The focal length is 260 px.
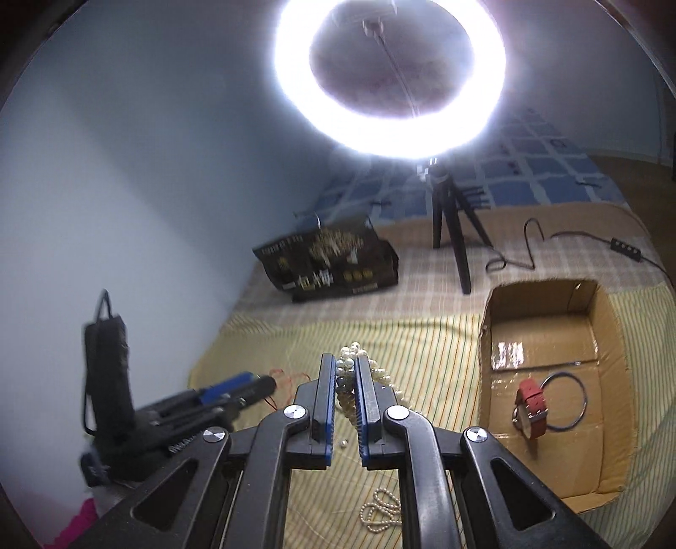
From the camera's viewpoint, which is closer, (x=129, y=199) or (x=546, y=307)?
(x=546, y=307)

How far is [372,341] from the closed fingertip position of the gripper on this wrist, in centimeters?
26.3

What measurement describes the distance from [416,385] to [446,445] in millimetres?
262

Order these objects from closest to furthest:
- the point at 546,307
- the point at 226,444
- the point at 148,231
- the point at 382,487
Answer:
the point at 226,444, the point at 382,487, the point at 546,307, the point at 148,231

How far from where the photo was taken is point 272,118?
2.447 feet

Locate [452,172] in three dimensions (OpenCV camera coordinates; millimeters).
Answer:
(330, -355, 653)

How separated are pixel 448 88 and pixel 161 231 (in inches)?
23.33

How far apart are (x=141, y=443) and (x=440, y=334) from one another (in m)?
0.350

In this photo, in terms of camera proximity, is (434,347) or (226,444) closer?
(226,444)

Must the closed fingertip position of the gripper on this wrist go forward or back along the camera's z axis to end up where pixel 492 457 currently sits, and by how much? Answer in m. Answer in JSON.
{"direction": "back", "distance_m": 0.077}

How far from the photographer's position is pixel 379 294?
44.9 cm

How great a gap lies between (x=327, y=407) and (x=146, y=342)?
0.544 meters

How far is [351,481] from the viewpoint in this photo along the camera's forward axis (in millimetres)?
256

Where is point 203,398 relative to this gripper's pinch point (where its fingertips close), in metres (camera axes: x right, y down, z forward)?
(-0.122, 0.056, 0.064)

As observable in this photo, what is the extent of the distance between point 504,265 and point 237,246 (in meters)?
0.628

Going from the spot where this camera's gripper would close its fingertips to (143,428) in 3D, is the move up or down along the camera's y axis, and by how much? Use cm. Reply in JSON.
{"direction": "down", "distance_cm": 5.0}

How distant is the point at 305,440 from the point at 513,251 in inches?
17.33

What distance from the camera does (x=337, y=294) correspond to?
48.4cm

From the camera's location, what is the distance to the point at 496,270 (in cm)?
36.4

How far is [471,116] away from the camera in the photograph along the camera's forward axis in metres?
0.214

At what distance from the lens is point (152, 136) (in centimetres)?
41.0

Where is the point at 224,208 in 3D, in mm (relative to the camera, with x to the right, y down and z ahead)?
(-308, -227, 618)

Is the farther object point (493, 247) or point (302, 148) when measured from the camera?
point (302, 148)

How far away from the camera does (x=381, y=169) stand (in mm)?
864

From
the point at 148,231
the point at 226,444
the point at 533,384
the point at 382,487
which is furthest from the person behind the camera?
the point at 148,231

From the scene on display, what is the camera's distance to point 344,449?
11.44 inches

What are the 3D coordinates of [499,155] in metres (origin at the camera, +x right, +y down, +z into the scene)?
(0.497, -0.432, 0.617)
